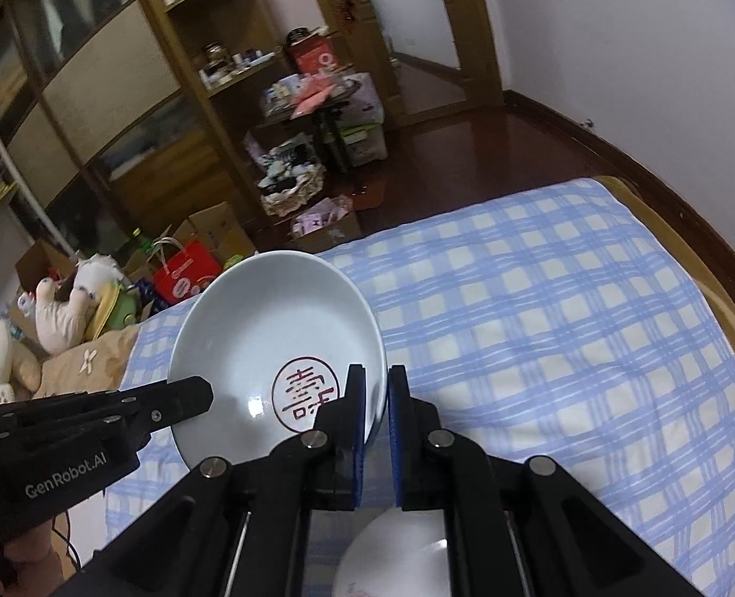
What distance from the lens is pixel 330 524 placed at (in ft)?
0.804

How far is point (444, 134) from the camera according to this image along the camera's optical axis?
5.269ft

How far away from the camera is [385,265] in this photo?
1.385 feet

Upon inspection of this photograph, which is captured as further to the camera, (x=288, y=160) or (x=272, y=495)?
(x=288, y=160)

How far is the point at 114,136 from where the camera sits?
952mm

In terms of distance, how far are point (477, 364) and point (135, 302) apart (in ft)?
3.504

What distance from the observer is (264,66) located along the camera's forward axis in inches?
40.44

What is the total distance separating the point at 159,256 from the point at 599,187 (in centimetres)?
128.7

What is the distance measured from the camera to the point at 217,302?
158 millimetres

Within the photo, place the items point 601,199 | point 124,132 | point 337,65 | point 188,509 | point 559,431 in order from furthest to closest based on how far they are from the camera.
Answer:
1. point 337,65
2. point 124,132
3. point 601,199
4. point 559,431
5. point 188,509

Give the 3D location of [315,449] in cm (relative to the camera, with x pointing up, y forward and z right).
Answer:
(-3.8, 7.5, -1.3)

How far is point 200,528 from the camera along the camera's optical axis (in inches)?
1.86

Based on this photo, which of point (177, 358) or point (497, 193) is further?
point (497, 193)

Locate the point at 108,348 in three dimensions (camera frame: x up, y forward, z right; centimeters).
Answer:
(-11.3, 54.7, -56.8)

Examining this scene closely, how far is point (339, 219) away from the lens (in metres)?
1.136

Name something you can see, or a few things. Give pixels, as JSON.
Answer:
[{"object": "white cherry-patterned plate", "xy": [392, 576]}]

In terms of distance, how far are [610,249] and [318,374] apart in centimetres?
37.4

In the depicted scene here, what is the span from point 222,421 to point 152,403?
0.046 metres
